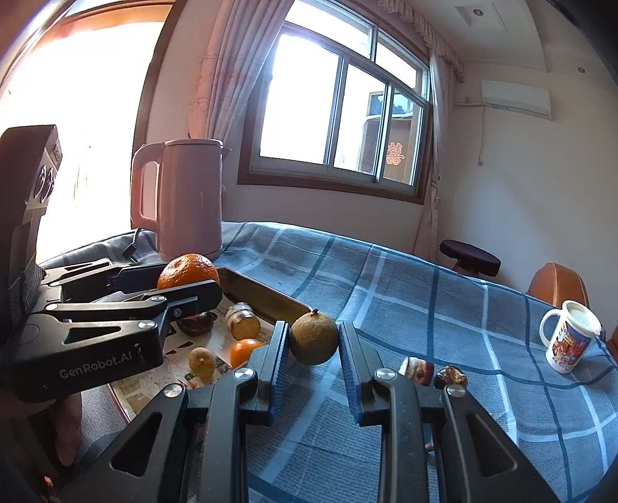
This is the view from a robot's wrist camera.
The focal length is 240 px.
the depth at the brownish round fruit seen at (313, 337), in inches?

4.3 in.

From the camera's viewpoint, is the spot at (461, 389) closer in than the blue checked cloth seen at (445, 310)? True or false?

True.

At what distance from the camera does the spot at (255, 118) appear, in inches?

It's about 39.8 in away.

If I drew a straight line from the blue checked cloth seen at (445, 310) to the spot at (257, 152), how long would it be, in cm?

Roughly 115.5 cm in a straight line.

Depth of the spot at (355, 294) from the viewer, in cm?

The spot at (355, 294) sits about 35.9 cm away.

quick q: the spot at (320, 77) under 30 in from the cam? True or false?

False.

